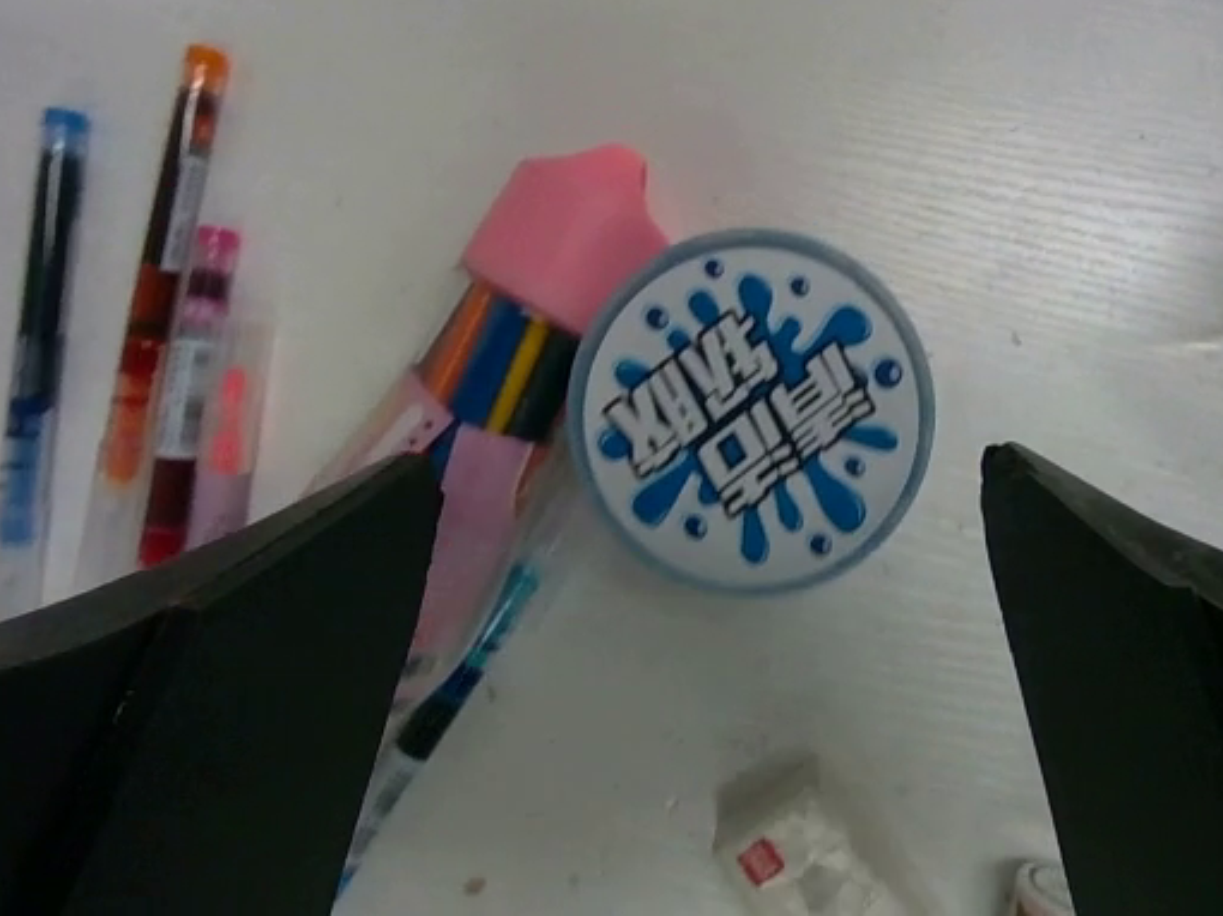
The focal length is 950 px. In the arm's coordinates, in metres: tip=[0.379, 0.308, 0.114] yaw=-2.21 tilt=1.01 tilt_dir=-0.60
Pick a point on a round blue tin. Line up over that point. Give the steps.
Round blue tin: pixel (749, 425)
Spot straight below the gripper: (716, 470)
Gap right in the picture: about 0.005 m
Gap up in the picture: about 0.008 m
Picture right, in the arm's axes = (cos(yaw), sin(yaw)) = (cos(-2.21), sin(-2.21)) = (-0.597, -0.803)
Picture up, in the arm's axes = (-sin(yaw), cos(yaw)) = (0.803, -0.597)
Move = gap right * picture right + gap up * picture up = 0.005 * (-0.597, -0.803) + 0.008 * (0.803, -0.597) = (0.003, -0.009) m
New position = tip + move = (0.379, 0.308) + (0.003, -0.009) = (0.382, 0.299) m
Length of the move = sqrt(0.003^2 + (-0.009)^2) = 0.009 m
Already lined up (within 0.02 m)? 0.009 < 0.02, so yes
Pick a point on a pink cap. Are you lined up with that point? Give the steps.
Pink cap: pixel (569, 231)
Spot straight below the gripper: (716, 470)
Gap right in the picture: about -0.033 m
Gap up in the picture: about 0.050 m
Picture right, in the arm's axes = (cos(yaw), sin(yaw)) = (cos(-2.21), sin(-2.21)) = (-0.597, -0.803)
Picture up, in the arm's axes = (-sin(yaw), cos(yaw)) = (0.803, -0.597)
Move = gap right * picture right + gap up * picture up = -0.033 * (-0.597, -0.803) + 0.050 * (0.803, -0.597) = (0.060, -0.003) m
New position = tip + move = (0.379, 0.308) + (0.060, -0.003) = (0.439, 0.305) m
Length of the move = sqrt(0.060^2 + (-0.003)^2) = 0.060 m
Lined up (within 0.02 m)? 0.060 >= 0.02, so no
